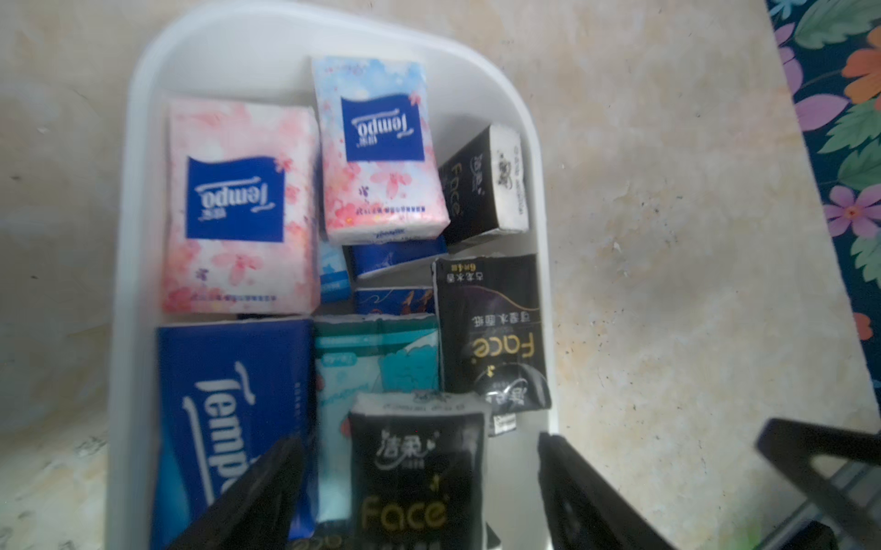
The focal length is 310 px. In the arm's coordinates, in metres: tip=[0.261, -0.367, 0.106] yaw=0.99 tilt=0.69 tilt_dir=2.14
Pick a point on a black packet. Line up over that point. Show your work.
Black packet: pixel (415, 495)
Going straight down, the gripper lands at: (427, 450)
Error right in the image: about -0.005 m
Error up in the image: about -0.008 m
Image right, in the arm's axes = (cos(yaw), sin(yaw)) = (cos(0.99), sin(0.99)) = (0.549, 0.836)
Image up, in the arm's axes = (-sin(yaw), cos(yaw)) = (-0.836, 0.549)
Move = error right * image right + error up * image up = -0.005 * (0.549, 0.836) + (-0.008) * (-0.836, 0.549) = (0.004, -0.009) m
New position = tip + move = (0.261, -0.367) + (0.004, -0.009) = (0.265, -0.376) m
Distance to move = sqrt(0.004^2 + (-0.009)^2) = 0.010 m
Lined up to begin with (within 0.02 m)? 0.010 < 0.02, so yes
